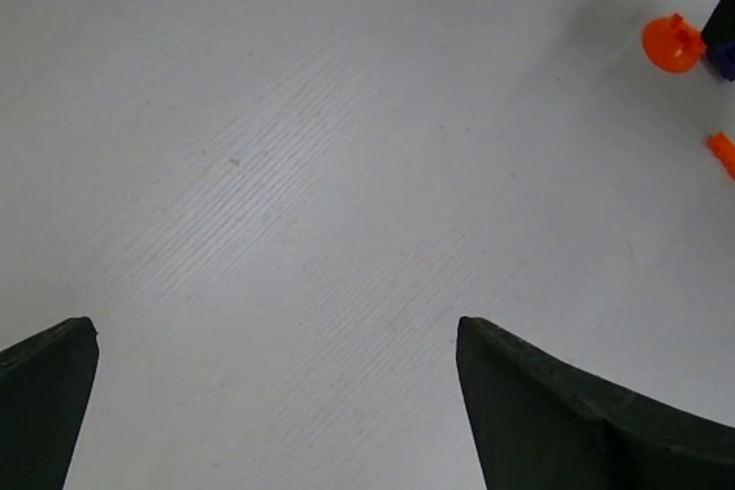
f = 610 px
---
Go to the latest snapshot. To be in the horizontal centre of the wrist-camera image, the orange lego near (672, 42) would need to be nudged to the left.
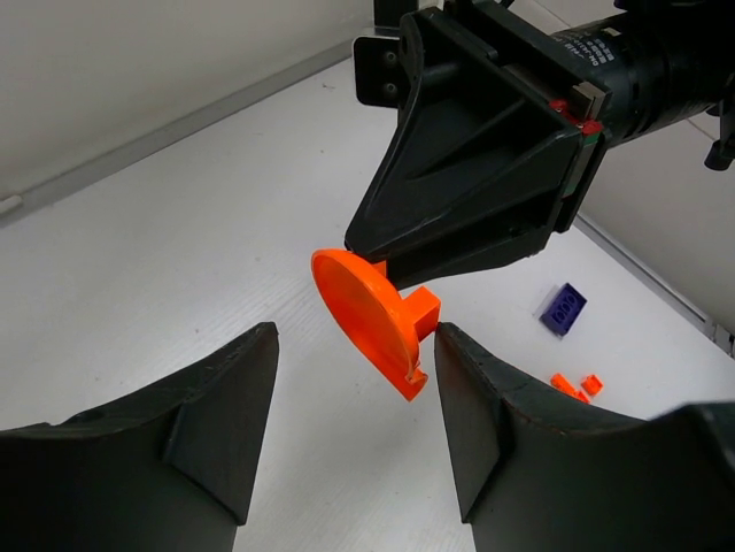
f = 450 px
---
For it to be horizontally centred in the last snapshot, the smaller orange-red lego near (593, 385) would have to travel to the left.
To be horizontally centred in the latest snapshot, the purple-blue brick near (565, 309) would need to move left.
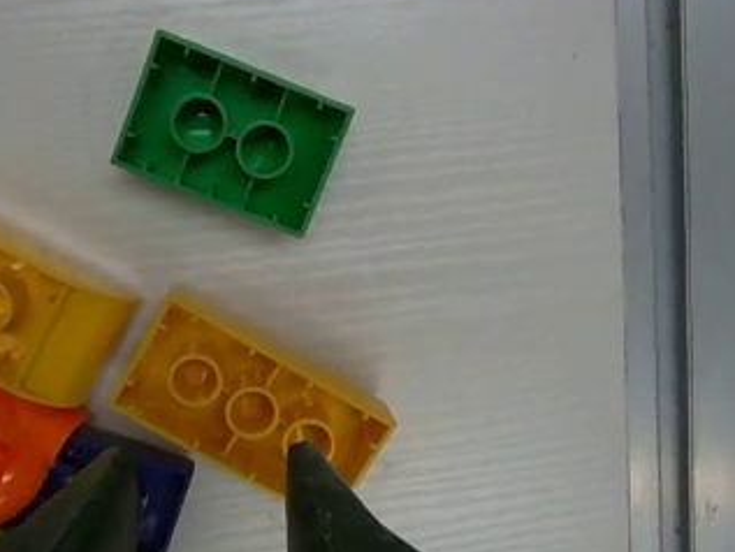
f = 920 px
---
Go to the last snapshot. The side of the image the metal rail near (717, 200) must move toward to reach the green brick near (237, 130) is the left.
